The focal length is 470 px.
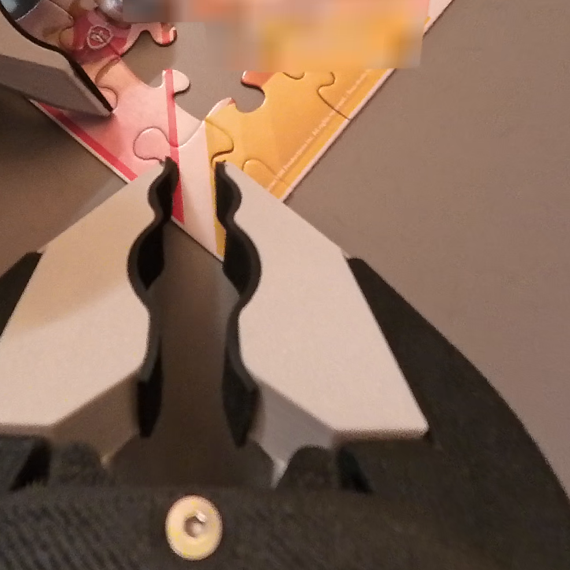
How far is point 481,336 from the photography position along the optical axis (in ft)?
0.53

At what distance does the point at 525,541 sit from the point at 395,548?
17mm

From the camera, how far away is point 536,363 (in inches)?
6.45

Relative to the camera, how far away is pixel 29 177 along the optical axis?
14.2 cm

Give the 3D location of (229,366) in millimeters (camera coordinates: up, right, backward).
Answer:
(-14, -11, -87)

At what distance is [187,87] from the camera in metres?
0.15

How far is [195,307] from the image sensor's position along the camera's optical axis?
0.15m

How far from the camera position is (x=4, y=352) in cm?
6.9

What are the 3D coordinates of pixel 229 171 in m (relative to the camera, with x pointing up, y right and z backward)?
(0.031, -0.016, -0.120)

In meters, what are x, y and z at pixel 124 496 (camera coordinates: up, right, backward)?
(-0.023, -0.019, -0.055)

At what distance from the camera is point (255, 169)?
0.15 m

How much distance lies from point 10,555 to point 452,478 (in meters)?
0.05

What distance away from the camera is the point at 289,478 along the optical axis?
0.06m

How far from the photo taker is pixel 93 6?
147 millimetres
